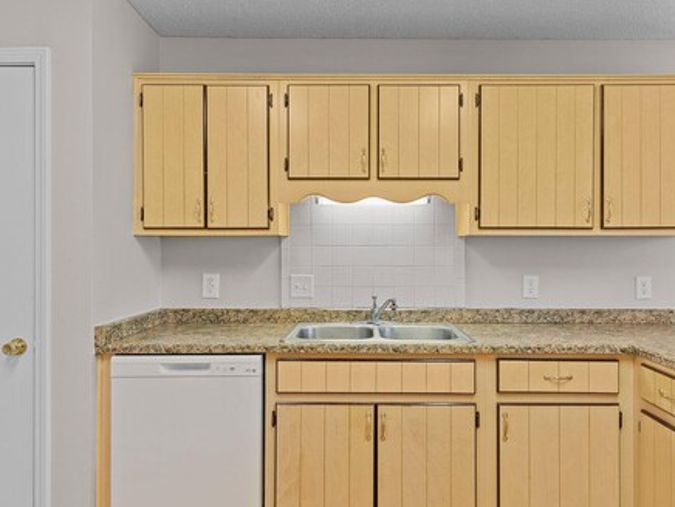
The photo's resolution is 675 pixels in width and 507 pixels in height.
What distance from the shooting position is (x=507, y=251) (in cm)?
304

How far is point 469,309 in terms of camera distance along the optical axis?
3037 millimetres

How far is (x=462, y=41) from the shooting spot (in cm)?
304

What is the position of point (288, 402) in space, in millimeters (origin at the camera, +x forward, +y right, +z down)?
(2435, -200, 619)

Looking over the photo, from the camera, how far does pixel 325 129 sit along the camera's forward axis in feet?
8.99

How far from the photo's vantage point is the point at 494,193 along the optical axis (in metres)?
2.72

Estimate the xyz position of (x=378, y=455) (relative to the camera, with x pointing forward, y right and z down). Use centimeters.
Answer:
(241, 17, 84)

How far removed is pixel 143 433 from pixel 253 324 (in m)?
0.79

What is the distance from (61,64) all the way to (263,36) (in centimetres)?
108

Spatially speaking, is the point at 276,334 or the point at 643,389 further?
the point at 276,334

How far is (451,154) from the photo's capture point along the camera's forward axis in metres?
2.72

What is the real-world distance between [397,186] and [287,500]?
4.78 feet

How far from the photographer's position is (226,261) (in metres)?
3.12

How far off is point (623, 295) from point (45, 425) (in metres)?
2.78

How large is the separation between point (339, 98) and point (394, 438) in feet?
5.09

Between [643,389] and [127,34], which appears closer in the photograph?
[643,389]

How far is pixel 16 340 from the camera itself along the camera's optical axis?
2366 mm

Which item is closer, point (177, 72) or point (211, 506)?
point (211, 506)

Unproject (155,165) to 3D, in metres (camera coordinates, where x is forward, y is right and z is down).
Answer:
(2.77, -0.85, -0.42)

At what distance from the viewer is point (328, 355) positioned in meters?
2.43

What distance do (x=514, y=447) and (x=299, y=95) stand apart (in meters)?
1.84
